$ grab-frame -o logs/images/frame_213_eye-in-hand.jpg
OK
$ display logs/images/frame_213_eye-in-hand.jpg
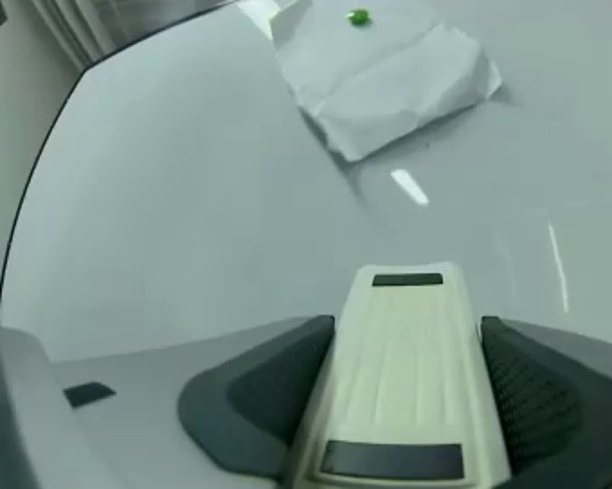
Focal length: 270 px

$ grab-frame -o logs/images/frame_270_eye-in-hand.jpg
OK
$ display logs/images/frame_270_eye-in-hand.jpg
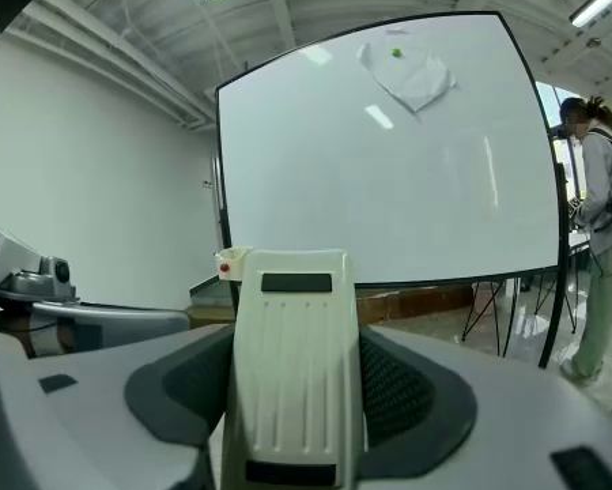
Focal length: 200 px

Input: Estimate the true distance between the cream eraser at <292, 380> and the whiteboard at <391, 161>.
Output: 61.6 cm
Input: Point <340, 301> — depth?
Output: 9.0 cm
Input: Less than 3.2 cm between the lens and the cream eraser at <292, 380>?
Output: No
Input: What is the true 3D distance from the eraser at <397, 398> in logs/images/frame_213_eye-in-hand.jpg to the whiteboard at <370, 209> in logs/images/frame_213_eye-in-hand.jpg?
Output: 14.5 cm
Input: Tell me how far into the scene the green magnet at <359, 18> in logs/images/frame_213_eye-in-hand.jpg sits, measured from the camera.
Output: 26.3 cm
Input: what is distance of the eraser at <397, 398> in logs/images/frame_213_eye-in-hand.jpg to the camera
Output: 8.4 cm
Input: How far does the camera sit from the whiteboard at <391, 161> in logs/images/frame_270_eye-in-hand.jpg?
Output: 55.2 cm
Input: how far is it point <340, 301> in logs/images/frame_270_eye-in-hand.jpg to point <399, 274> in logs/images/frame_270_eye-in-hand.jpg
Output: 58.2 cm
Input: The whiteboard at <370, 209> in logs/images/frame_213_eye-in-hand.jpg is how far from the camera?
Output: 20.4 cm
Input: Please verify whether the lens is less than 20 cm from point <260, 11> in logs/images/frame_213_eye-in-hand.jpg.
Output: No
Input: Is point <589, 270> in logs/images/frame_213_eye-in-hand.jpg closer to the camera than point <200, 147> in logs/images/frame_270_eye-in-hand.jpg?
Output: Yes
